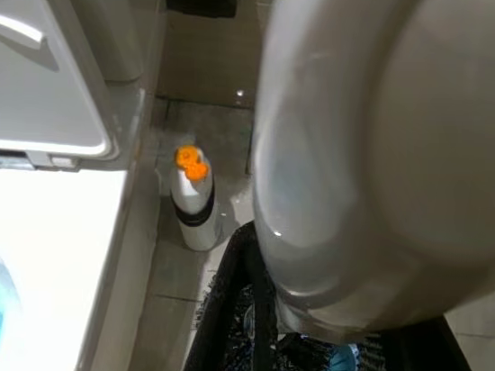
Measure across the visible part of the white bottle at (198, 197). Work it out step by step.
Actual size ≈ 6.0 cm
Edges: (172, 201), (215, 195)
Apparent size = √((215 − 172)² + (201 − 195)²) = 43 px
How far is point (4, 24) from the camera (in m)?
0.401
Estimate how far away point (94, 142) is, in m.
0.524
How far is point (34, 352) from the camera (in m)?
0.534
